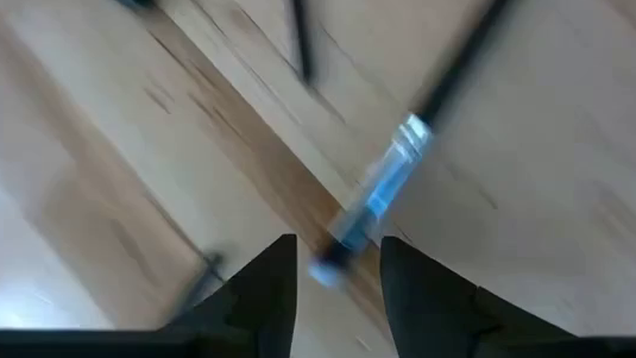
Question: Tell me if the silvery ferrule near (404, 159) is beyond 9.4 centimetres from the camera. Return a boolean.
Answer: true

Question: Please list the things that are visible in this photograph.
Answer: The photograph shows a wood-grain surface, a slender dark object with a shiny silvery section, other partly visible dark items, and two black gripper fingers.

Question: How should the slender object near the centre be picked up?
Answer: It should be aligned with the jaws and gripped gently but firmly across its narrow width, so that it neither rolls nor slips.

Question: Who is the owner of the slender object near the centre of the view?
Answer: The photograph gives no indication of ownership, so I cannot tell who owns it.

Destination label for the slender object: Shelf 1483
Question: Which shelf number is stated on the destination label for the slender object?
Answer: Shelf 1483

